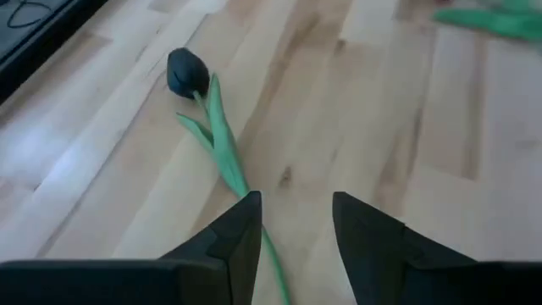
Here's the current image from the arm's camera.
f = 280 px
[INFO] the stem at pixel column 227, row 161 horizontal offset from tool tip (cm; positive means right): -4
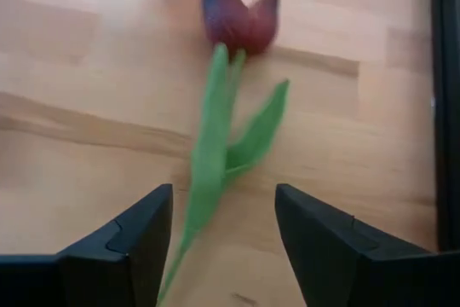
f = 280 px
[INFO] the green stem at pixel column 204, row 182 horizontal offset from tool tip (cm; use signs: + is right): -1
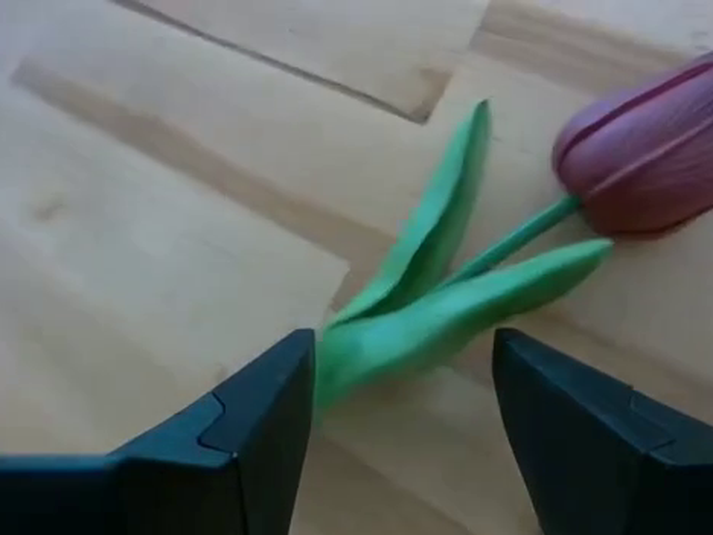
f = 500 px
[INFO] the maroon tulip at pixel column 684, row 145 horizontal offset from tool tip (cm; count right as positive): 5
